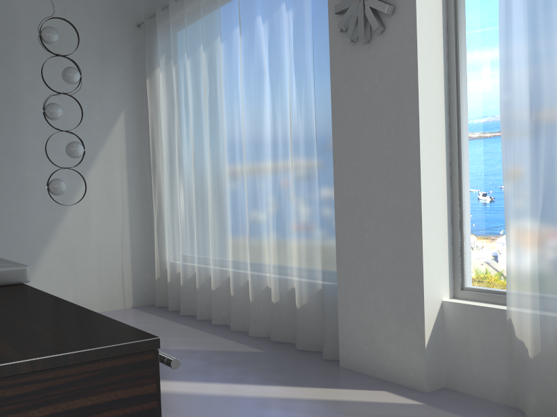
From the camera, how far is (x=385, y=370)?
139 inches

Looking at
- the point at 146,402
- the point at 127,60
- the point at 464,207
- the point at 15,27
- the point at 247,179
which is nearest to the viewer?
the point at 146,402

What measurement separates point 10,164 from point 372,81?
3.96 meters

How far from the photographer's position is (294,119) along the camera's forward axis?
4.29 metres

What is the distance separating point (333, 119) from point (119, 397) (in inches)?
120

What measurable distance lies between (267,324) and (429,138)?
219cm

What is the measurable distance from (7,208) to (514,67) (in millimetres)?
4879

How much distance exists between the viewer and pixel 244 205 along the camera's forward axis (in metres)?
5.02

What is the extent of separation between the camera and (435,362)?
3315mm

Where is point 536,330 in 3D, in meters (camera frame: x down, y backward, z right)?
(0.57, -2.75, 1.21)

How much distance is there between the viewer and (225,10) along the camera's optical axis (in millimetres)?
5060

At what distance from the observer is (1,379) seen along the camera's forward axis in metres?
0.92

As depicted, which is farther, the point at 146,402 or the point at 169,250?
the point at 169,250

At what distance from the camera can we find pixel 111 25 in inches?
256

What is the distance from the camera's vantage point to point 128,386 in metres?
1.03

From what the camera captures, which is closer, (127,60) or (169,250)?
(169,250)

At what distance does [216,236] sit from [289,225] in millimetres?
1075

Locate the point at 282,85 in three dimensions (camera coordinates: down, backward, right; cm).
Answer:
(-91, -448, 3)

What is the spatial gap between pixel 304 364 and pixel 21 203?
353 centimetres

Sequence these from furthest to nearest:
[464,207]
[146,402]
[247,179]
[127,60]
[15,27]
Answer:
1. [127,60]
2. [15,27]
3. [247,179]
4. [464,207]
5. [146,402]

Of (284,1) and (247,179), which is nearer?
(284,1)

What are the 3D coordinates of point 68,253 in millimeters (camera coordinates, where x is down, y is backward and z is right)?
(462, -6218, -2147)

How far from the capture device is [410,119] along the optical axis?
3312 mm
